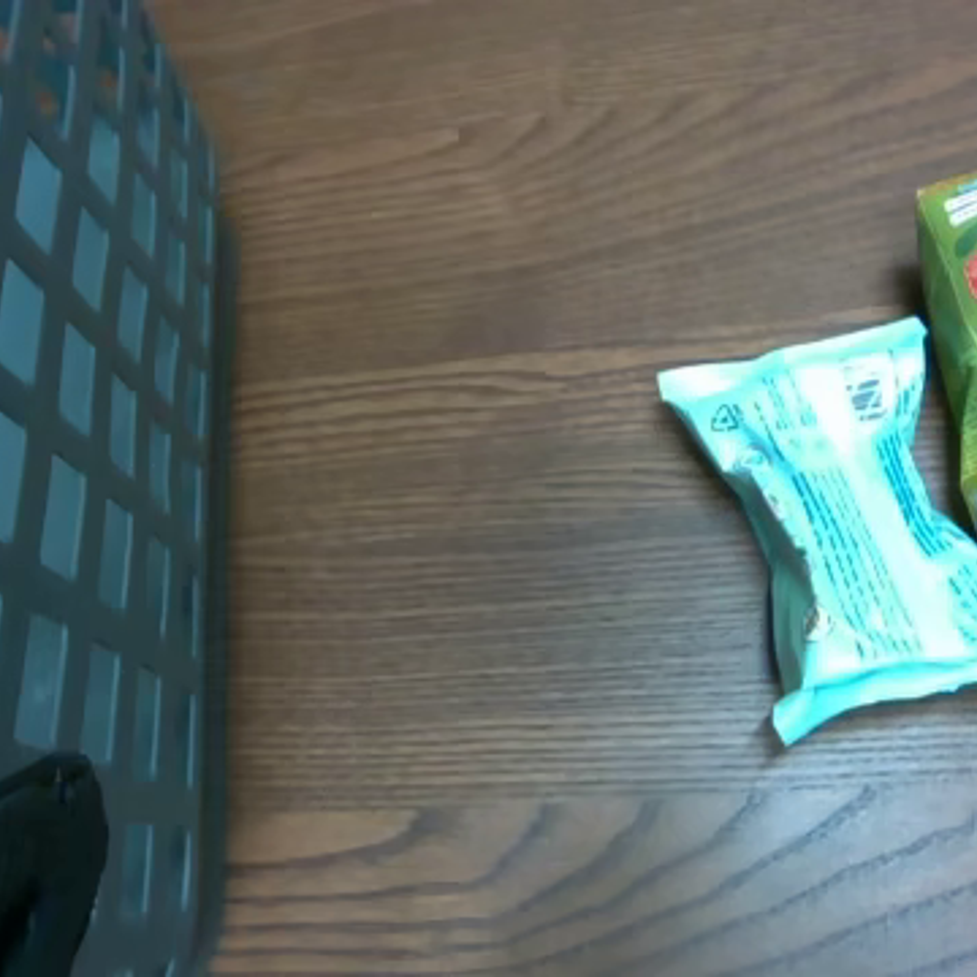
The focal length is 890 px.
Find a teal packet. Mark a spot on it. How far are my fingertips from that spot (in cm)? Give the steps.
Where the fingertips would meet: pixel (540, 802), depth ~ 9.5 cm
Teal packet: pixel (910, 622), depth ~ 23.9 cm
Ahead = object depth - fingertip depth = 23.9 - 9.5 = 14.4 cm
Right of the fingertips ~ 9.9 cm
Down from the fingertips ~ 0.2 cm
Distance = sqrt(ahead**2 + right**2 + down**2) = sqrt(14.4**2 + 9.9**2 + 0.2**2) = 17.5 cm
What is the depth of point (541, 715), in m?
0.281
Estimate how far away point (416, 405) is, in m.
0.336
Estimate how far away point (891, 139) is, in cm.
35.2
